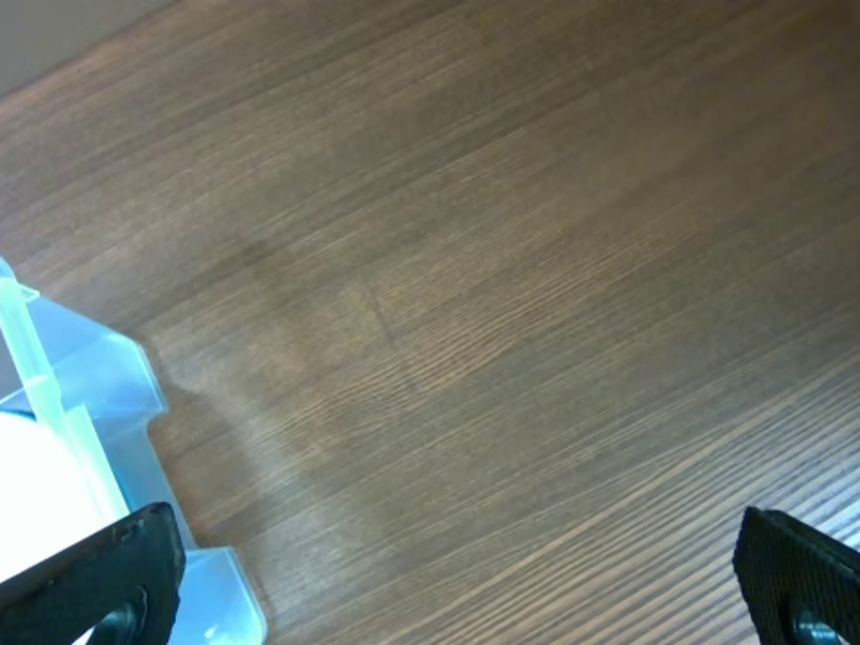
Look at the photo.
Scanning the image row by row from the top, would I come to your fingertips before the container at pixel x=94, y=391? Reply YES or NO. NO.
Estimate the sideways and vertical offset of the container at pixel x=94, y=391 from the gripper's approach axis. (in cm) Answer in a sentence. Move 21.8 centimeters to the left and 10.3 centimeters down.
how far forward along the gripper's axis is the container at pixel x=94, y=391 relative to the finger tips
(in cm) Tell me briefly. The container: 20.9 centimeters.
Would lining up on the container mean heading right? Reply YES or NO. NO
